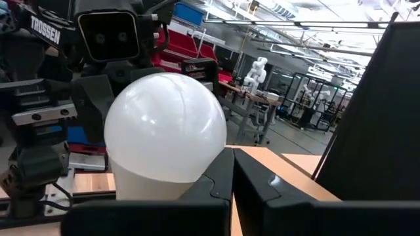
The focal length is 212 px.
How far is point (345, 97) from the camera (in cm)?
545.5
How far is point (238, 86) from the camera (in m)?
3.62
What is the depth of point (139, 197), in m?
0.09
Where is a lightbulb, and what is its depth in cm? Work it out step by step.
Location: (165, 127)
Edge pixels: (104, 136), (226, 136)
Apparent size = 226 - 104 = 122 px
Real size ~ 5.8 cm
Depth = focal length * real size / apparent size = 212 * 5.8 / 122 = 10.1 cm
